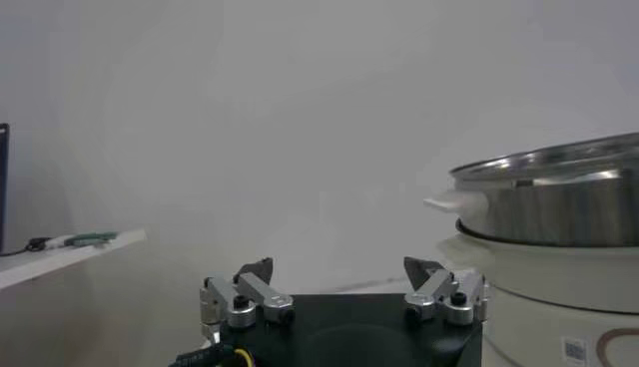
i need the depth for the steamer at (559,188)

27.4 cm.

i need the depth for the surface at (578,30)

62.9 cm.

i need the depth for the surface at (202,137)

68.4 cm.

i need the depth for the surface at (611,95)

63.1 cm.

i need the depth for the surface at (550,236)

28.6 cm.

